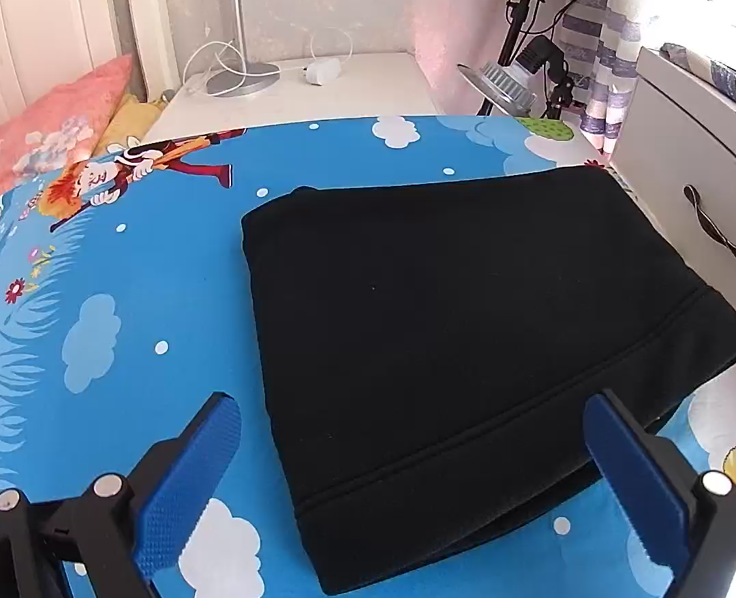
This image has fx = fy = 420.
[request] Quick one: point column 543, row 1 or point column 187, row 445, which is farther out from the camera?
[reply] point column 543, row 1
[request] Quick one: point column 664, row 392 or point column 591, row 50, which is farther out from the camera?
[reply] point column 591, row 50
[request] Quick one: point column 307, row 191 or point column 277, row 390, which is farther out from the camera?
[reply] point column 307, row 191
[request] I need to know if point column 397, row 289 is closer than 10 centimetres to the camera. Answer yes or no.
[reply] no
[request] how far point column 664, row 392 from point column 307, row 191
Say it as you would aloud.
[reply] thirty centimetres
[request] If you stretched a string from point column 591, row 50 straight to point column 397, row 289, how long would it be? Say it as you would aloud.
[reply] seventy-one centimetres
